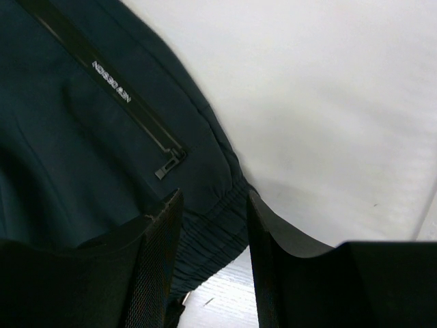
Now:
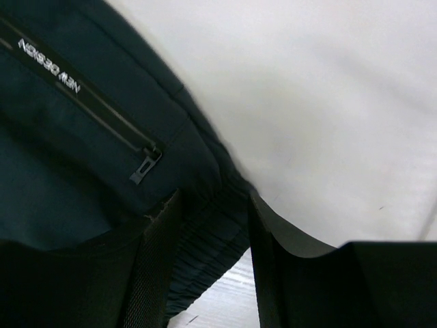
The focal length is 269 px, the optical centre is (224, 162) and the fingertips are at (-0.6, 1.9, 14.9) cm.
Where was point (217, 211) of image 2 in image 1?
[226, 208]
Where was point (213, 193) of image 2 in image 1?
[224, 192]
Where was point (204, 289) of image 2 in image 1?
[210, 274]
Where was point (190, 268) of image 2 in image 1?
[199, 255]
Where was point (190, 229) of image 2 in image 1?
[202, 222]
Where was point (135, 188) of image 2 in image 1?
[159, 181]
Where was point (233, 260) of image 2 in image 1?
[237, 252]
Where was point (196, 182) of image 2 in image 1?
[212, 182]
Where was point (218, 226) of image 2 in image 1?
[227, 221]
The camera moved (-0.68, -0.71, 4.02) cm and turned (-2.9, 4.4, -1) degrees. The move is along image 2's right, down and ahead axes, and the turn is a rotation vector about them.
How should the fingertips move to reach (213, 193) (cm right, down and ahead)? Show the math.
Match in image 1: (224, 192)
Lens distortion: small
Without the rotation = (224, 192) rotated by (2.9, -4.4, 1) degrees = (203, 178)
Parallax in y = 178 - 193 = -15 px
Pixels from centre = 178 - 162 = 16 px
Depth = (focal length × move down - pixels from centre × move ahead) / parallax = (269 × (-0.71) - 16 × 4.02) / (-15) = (-190.99 - 64.32) / (-15) = -255.31 / (-15) = 17.0 cm
Right of the camera = (x - centre x) × depth / focal length = (213 - 224) × 17.0 / 269 = -0.7 cm
Down from the camera = (y - centre y) × depth / focal length = (193 - 162) × 17.0 / 269 = 2.0 cm
From the fingertips = (right, down, depth) - fingertips = (-0.7, 2.0, 17.0) - (-0.6, 1.9, 14.9) = (-0.1, 0.1, 2.1) cm
Between the fingers? maybe
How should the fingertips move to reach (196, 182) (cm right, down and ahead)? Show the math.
Match in image 1: (212, 182)
Lens distortion: small
Without the rotation = (212, 182) rotated by (2.9, -4.4, 1) degrees = (191, 168)
Parallax in y = 168 - 182 = -14 px
Pixels from centre = 168 - 162 = 6 px
Depth = (focal length × move down - pixels from centre × move ahead) / parallax = (269 × (-0.71) - 6 × 4.02) / (-14) = (-190.99 - 24.12) / (-14) = -215.11 / (-14) = 15.4 cm
Right of the camera = (x - centre x) × depth / focal length = (196 - 224) × 15.4 / 269 = -1.6 cm
Down from the camera = (y - centre y) × depth / focal length = (182 - 162) × 15.4 / 269 = 1.1 cm
From the fingertips = (right, down, depth) - fingertips = (-1.6, 1.1, 15.4) - (-0.6, 1.9, 14.9) = (-1.0, -0.8, 0.5) cm
Between the fingers? maybe
